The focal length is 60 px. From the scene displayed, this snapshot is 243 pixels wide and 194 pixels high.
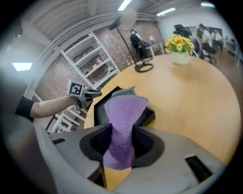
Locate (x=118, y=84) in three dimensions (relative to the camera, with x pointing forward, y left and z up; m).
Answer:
(0.480, 0.029, 0.096)

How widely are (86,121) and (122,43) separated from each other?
298.2 cm

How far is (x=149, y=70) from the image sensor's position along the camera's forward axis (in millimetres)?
382

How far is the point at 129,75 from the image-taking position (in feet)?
1.61

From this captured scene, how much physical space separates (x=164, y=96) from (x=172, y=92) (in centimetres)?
3.9

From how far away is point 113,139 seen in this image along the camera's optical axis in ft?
0.27

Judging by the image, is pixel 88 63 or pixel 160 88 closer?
pixel 160 88

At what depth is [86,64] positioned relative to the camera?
1.73 m

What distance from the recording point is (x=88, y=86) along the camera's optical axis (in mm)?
2066

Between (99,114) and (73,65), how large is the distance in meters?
1.60

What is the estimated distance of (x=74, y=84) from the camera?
214mm

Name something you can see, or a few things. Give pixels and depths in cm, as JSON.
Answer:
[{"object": "cloth", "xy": [123, 113], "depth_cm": 8.7}]

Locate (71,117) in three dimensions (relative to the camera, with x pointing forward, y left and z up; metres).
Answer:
(2.098, 2.365, -1.027)

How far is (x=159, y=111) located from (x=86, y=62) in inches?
95.72

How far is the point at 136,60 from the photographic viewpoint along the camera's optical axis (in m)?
2.57

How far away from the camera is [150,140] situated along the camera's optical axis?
4.7 centimetres

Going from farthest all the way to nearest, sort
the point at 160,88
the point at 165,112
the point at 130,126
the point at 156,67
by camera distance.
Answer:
the point at 156,67 → the point at 160,88 → the point at 165,112 → the point at 130,126

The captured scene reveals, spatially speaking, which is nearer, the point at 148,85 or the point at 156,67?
the point at 148,85
